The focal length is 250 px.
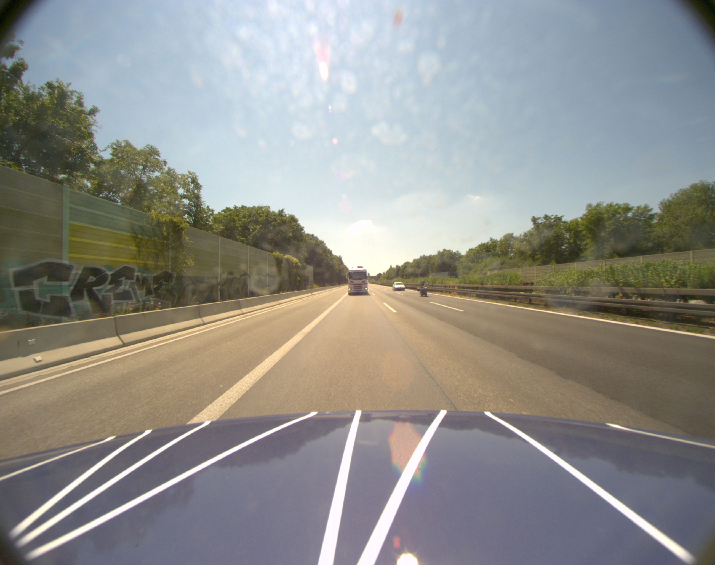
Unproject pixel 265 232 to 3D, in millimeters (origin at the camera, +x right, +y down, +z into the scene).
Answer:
(-12636, -7119, 33964)

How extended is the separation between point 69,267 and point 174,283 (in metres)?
4.18

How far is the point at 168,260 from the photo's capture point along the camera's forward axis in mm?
11334

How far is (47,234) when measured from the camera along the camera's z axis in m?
7.05

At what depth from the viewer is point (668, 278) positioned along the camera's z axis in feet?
27.5

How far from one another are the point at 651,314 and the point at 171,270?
1930 cm

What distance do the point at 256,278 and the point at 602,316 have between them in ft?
70.4

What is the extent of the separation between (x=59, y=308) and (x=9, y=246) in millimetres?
1910

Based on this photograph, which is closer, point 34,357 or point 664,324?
point 34,357

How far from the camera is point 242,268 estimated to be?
18.4 m

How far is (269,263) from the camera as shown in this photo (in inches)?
931

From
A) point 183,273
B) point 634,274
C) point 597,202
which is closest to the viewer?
point 634,274

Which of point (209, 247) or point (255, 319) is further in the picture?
point (209, 247)

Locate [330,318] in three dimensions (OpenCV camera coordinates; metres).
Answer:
(-1.35, 1.58, 12.02)

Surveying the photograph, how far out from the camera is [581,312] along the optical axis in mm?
11091

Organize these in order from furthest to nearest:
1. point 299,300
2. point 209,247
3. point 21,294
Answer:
point 299,300 → point 209,247 → point 21,294

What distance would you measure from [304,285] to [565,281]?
2930cm

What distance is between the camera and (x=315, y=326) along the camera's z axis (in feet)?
32.7

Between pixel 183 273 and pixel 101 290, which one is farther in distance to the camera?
pixel 183 273

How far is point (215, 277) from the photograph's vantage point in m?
15.0

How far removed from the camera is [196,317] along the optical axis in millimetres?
10140

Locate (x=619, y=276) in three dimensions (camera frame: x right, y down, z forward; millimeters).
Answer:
(9992, -341, 9613)

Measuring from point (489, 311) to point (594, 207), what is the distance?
37.5m
